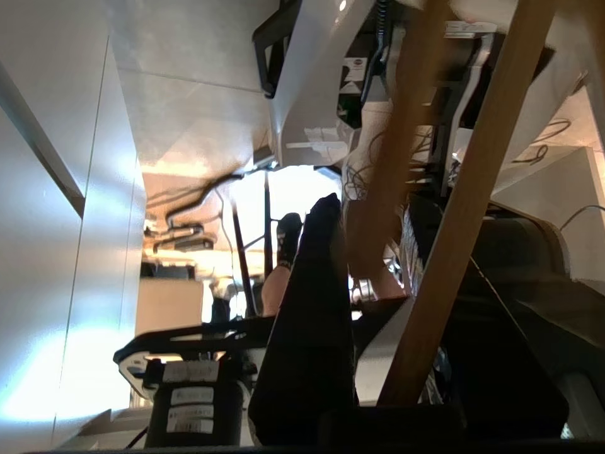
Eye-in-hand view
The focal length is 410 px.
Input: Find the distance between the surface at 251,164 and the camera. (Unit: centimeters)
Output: 149.6 centimeters
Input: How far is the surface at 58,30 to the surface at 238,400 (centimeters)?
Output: 48.4 centimeters
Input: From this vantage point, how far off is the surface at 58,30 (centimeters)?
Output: 52.5 centimeters
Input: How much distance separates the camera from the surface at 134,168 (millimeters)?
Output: 1224 millimeters
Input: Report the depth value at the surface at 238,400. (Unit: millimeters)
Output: 384 millimeters
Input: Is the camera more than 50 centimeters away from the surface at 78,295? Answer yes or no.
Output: Yes
